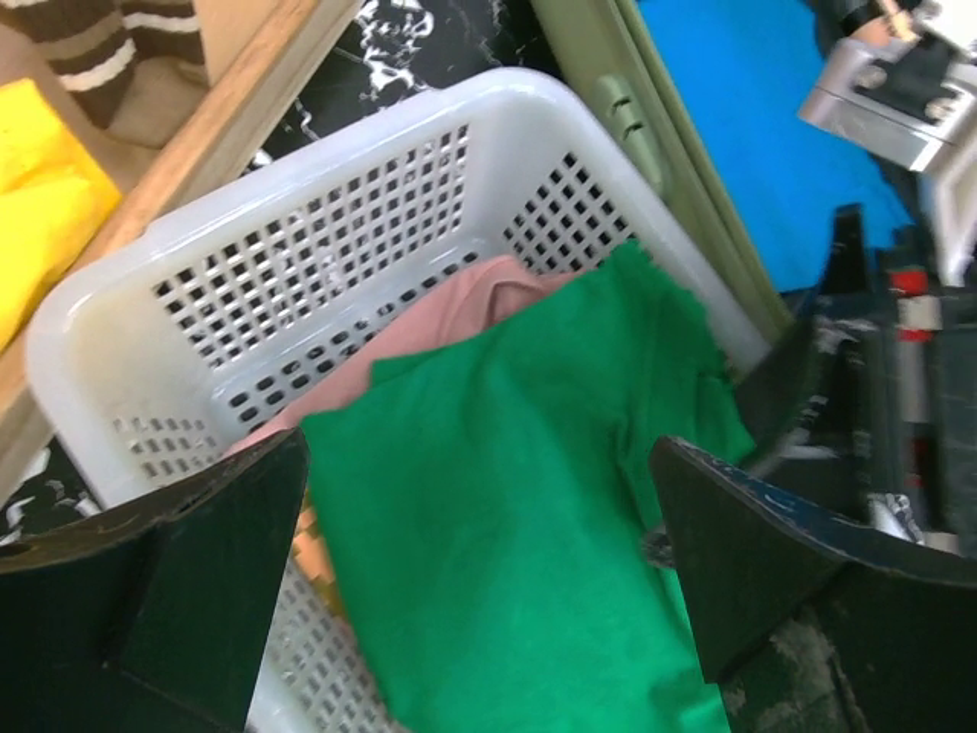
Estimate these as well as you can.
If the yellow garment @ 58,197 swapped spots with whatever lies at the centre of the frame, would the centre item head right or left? left
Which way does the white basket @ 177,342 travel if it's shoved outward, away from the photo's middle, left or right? left
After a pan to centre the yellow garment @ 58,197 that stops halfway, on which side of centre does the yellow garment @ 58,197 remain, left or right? left
